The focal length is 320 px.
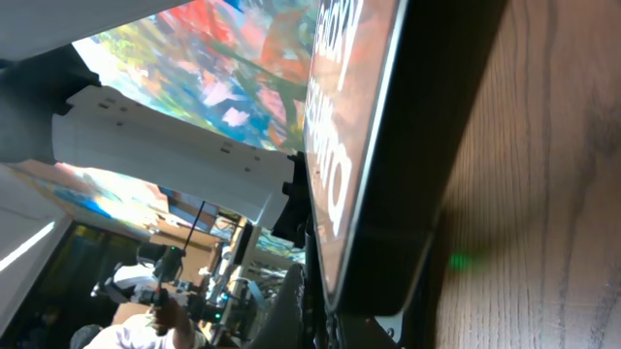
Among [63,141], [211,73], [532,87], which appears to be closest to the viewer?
[63,141]

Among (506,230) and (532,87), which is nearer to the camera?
(506,230)

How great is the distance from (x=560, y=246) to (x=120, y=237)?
4628 millimetres

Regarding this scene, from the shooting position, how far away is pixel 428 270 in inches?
12.88

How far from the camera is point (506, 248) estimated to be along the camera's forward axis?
251mm

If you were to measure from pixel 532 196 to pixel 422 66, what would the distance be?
272 mm

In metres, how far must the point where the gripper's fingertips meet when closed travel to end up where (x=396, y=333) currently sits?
0.249

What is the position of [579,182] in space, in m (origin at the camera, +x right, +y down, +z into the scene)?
(0.190, 0.007, 0.218)

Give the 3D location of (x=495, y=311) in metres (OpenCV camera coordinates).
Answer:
(0.145, 0.107, 0.241)

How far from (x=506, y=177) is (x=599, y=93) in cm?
8.7

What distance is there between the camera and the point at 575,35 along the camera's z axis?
0.265m

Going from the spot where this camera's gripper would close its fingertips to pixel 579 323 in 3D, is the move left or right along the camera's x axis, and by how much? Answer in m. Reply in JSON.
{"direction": "right", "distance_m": 0.164}

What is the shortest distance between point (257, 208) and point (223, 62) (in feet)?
3.159

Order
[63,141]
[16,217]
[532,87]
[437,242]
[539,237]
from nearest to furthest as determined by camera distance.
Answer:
1. [539,237]
2. [63,141]
3. [532,87]
4. [437,242]
5. [16,217]

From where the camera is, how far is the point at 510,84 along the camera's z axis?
313 millimetres

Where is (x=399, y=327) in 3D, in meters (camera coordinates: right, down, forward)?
(0.087, 0.146, 0.297)

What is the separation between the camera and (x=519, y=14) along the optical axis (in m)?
0.339

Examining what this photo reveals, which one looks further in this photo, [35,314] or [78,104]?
[35,314]

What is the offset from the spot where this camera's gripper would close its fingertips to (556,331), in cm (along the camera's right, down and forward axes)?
(15.8, 6.5, 10.3)

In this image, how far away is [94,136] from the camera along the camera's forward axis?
0.831ft

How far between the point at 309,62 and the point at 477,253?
0.878 metres

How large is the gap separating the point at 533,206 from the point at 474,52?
0.266 meters

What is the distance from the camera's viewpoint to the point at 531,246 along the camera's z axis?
0.765 ft

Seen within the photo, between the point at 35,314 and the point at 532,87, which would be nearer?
the point at 532,87

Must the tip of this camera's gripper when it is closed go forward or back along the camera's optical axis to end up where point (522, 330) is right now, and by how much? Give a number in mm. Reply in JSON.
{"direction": "forward", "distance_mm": 123}

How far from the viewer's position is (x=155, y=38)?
1.091 m

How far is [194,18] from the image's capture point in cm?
100.0
